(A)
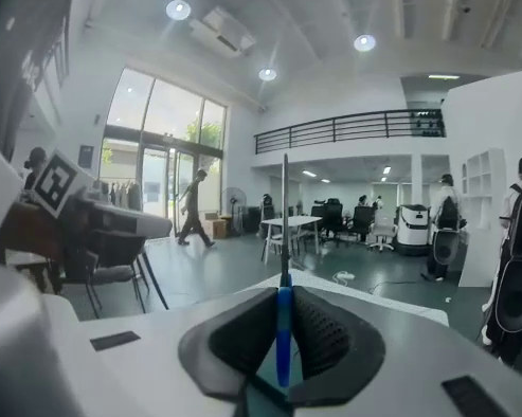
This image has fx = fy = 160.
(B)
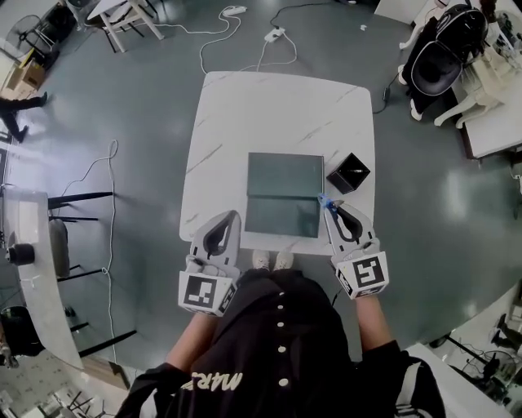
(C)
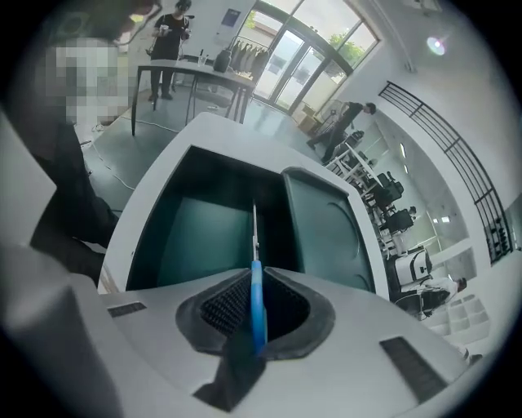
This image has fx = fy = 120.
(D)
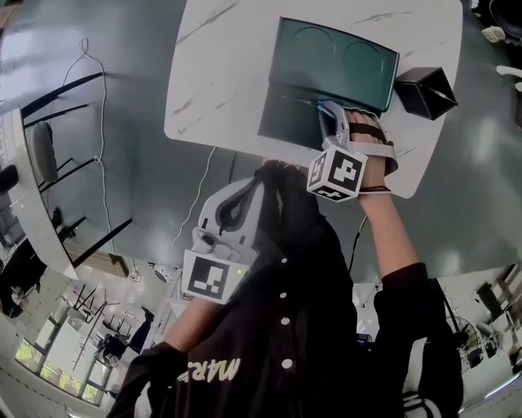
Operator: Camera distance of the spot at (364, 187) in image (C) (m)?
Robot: About 2.12 metres
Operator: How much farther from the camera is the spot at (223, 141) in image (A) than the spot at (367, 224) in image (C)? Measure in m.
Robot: 4.79 metres
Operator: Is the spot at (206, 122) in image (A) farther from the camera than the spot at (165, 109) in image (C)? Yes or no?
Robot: Yes
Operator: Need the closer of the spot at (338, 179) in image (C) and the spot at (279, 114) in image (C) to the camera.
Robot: The spot at (338, 179) in image (C)
